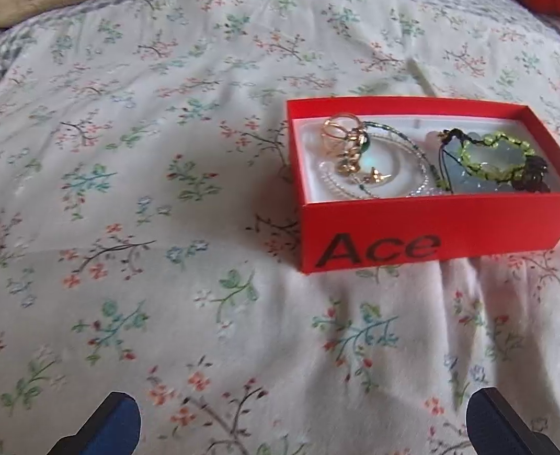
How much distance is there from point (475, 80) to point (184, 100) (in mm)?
323

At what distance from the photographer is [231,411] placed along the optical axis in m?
0.16

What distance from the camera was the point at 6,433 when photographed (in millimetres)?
145

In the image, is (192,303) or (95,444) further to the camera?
(192,303)

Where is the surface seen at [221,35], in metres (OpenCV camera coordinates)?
(-0.076, -0.242, 0.438)

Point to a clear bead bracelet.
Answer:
(420, 175)

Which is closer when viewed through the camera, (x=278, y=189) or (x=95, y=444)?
(x=95, y=444)

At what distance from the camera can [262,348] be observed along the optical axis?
7.42 inches

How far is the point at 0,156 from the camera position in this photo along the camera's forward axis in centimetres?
29.8

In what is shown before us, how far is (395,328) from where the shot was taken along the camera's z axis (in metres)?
0.19

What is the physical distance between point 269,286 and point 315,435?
0.278ft

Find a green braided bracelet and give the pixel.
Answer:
[493, 157]

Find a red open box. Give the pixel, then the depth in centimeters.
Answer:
(436, 230), 19.7 centimeters

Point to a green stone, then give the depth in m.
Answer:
[365, 141], 0.224 m

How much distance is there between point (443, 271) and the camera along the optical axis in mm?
218

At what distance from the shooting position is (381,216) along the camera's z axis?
0.19 m

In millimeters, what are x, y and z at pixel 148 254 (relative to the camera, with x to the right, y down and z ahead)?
(-79, 15, 220)

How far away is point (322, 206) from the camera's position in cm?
17.9

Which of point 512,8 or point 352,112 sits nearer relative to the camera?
point 352,112

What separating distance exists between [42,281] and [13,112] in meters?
0.30

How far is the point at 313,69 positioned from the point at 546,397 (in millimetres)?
370
